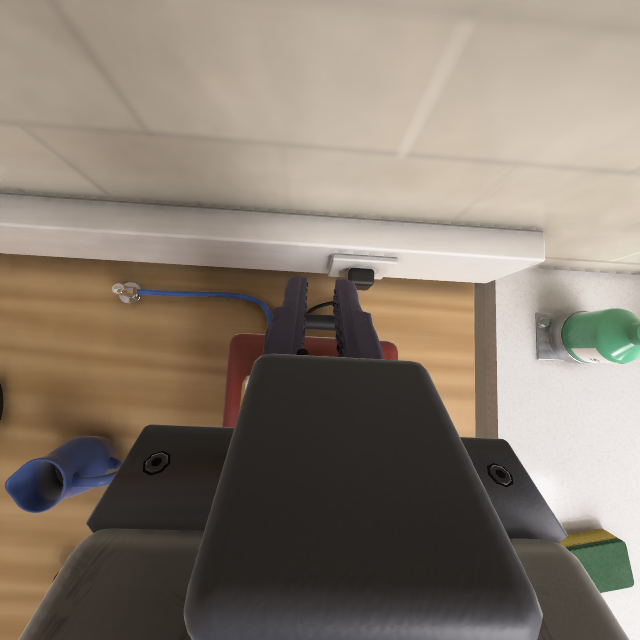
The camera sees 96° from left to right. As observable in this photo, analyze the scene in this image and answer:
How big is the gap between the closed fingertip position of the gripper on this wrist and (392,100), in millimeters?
135

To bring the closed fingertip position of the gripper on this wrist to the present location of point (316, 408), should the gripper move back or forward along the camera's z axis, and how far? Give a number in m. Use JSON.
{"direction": "back", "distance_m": 0.127}

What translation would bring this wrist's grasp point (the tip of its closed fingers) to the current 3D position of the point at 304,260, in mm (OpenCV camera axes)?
(-22, -65, 227)

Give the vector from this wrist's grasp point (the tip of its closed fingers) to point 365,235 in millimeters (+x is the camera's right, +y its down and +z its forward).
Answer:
(54, -84, 175)

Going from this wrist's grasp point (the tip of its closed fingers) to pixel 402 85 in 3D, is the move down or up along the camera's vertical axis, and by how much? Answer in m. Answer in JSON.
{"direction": "up", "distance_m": 0.126}

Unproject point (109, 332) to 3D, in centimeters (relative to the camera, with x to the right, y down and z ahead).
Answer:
(-33.9, 2.0, 46.1)

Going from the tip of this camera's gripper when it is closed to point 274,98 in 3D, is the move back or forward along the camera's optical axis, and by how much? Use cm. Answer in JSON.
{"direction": "forward", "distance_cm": 2.0}

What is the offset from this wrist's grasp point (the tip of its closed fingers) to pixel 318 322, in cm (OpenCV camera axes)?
(-0.1, 1.9, 1.1)

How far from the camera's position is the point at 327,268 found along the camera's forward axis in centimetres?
42.7

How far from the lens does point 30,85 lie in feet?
0.616

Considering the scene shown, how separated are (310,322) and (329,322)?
12mm

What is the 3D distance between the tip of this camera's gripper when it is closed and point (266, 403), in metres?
0.131

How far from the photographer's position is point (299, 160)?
0.815ft

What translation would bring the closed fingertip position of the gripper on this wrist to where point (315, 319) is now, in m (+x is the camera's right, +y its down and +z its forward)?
(-0.003, 0.017, 0.011)

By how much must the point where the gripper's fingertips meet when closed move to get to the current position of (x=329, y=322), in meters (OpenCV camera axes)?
(0.006, 0.019, 0.011)

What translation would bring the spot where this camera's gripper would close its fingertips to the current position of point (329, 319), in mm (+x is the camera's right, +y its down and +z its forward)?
(6, 17, 12)

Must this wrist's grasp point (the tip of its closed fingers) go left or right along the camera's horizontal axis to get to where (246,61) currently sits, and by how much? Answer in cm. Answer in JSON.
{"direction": "left", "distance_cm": 4.3}

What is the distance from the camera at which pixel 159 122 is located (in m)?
0.214
